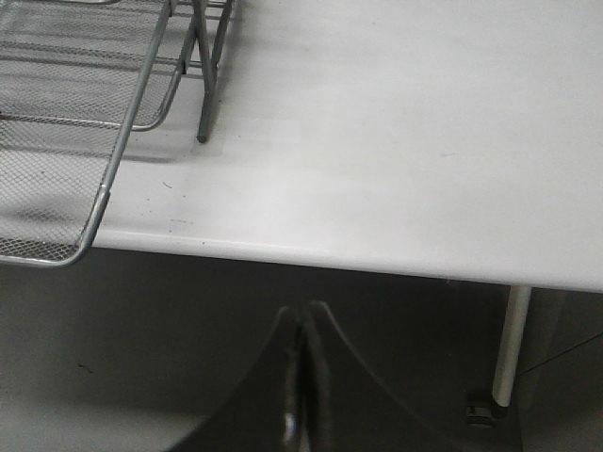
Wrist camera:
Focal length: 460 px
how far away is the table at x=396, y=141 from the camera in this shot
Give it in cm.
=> 46.7cm or so.
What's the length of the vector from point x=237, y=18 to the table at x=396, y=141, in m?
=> About 0.250m apart.
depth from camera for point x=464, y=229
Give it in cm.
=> I'd say 41.7cm.
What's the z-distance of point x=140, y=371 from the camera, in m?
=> 1.061m.
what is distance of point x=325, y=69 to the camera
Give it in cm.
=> Around 51.7cm.
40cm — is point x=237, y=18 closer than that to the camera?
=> No
